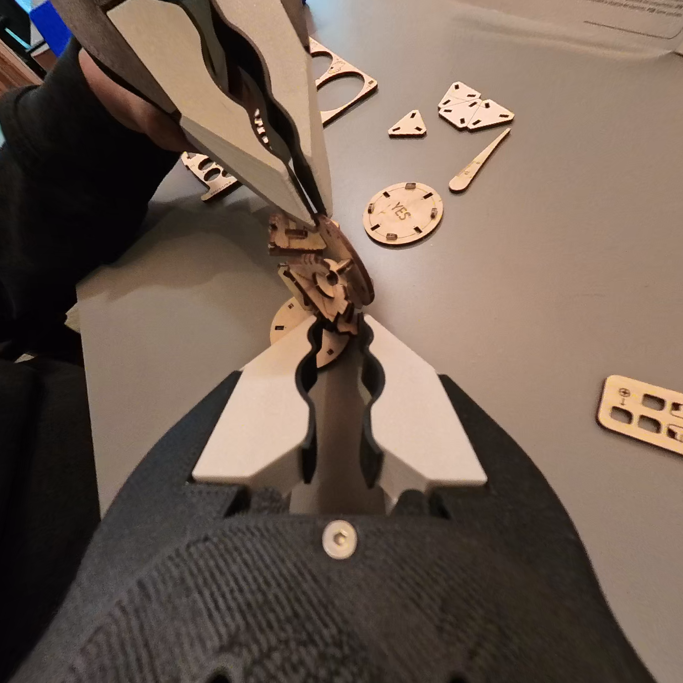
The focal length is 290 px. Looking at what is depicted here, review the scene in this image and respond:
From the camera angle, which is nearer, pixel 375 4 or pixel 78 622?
pixel 78 622

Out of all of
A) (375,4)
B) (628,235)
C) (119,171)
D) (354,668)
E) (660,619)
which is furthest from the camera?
(375,4)

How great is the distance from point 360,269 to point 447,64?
0.242 meters

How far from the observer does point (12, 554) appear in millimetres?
160

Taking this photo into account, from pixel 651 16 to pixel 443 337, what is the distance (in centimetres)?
24.7

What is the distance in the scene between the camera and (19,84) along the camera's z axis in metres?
1.188

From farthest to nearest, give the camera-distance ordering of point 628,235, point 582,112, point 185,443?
point 582,112 → point 628,235 → point 185,443

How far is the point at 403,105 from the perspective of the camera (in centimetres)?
23.6

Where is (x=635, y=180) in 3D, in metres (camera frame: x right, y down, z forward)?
(0.165, -0.091, 0.161)

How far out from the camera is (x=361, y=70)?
0.885ft

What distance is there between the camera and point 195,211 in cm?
25.9

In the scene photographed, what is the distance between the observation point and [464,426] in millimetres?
76

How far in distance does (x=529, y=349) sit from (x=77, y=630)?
0.173 m

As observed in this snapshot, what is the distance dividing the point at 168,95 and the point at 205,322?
13.1 centimetres

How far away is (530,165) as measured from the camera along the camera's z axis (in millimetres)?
183

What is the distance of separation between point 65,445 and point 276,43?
26.9 cm

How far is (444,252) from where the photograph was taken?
6.97 inches

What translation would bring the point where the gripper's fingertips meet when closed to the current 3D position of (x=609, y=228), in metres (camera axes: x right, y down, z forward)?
(0.145, -0.047, 0.003)

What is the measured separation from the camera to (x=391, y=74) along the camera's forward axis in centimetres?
25.5

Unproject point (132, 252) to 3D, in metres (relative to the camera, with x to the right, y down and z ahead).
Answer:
(-0.191, -0.082, 0.263)

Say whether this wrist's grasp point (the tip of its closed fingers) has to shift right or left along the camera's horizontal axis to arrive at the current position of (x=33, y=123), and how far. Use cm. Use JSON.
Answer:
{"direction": "left", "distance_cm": 20.2}

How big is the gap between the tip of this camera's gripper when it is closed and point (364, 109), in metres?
0.211

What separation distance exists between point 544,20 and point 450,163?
0.461ft

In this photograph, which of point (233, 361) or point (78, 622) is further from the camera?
point (233, 361)

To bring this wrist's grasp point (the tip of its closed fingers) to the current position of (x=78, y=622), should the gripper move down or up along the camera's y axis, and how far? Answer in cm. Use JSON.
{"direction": "down", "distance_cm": 5.7}

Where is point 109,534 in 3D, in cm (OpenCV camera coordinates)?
(-4.4, 3.6, 5.4)

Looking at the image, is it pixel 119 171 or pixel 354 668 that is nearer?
pixel 354 668
